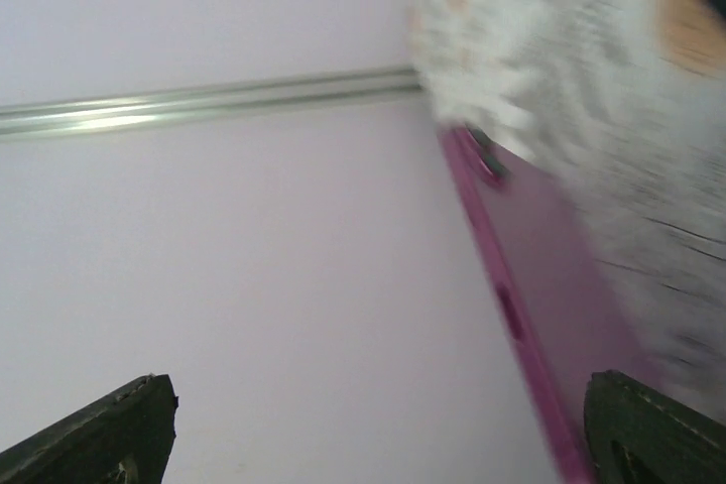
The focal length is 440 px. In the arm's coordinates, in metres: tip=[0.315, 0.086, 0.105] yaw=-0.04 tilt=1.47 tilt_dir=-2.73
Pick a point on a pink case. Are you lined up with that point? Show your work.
Pink case: pixel (571, 333)
Going straight down, the gripper lands: right of the picture
Offset right in the picture ~ -0.036 m
Offset up in the picture ~ -0.056 m
Picture right, in the arm's axes = (cos(yaw), sin(yaw)) = (cos(-0.04), sin(-0.04)) = (0.999, -0.040)
Picture up, in the arm's axes = (-sin(yaw), cos(yaw)) = (0.040, 0.999)
Move = offset right * picture right + offset up * picture up = -0.036 * (0.999, -0.040) + (-0.056) * (0.040, 0.999) = (-0.038, -0.055) m
Target = tip + move = (0.315, 0.086) + (-0.038, -0.055) = (0.277, 0.031) m
Length of the move = sqrt((-0.038)**2 + (-0.055)**2) = 0.067 m
Lined up (within 0.02 m)? 0.067 >= 0.02, so no
